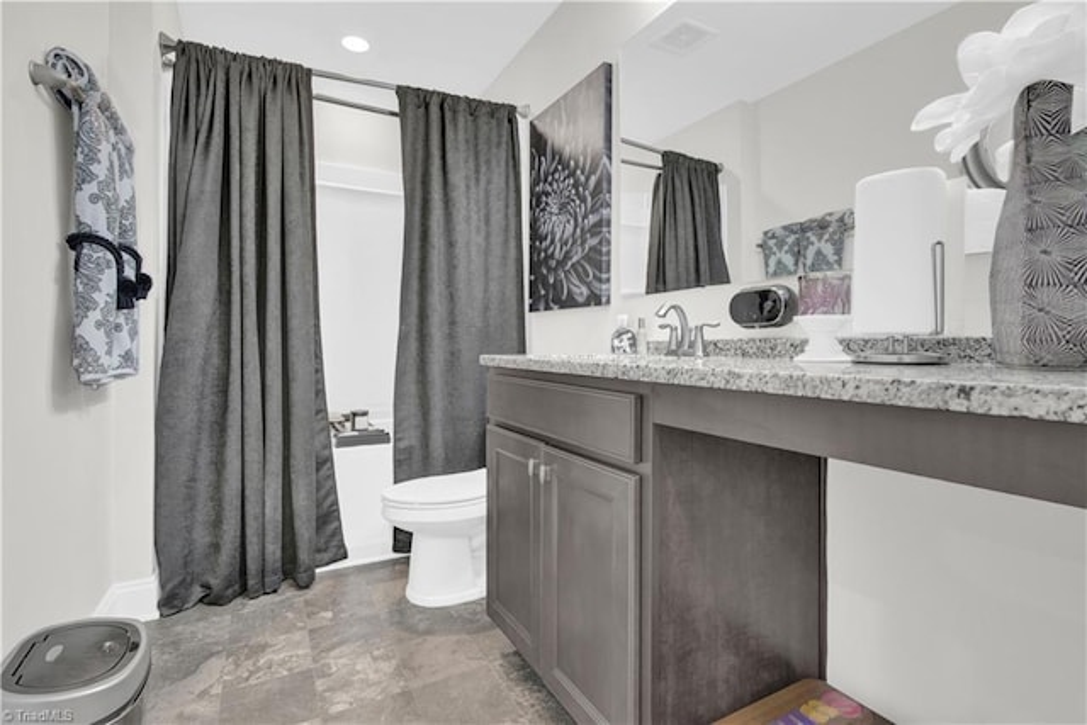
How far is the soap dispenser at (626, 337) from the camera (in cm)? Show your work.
Endpoints: (624, 314), (624, 355)
True span ≈ 14.4 cm
Span in pixels = 355 - 314 = 41 px
Focal length ≈ 560 px
Depth = focal length * true span / span in pixels = 560 * 14.4 / 41 = 196.7 cm
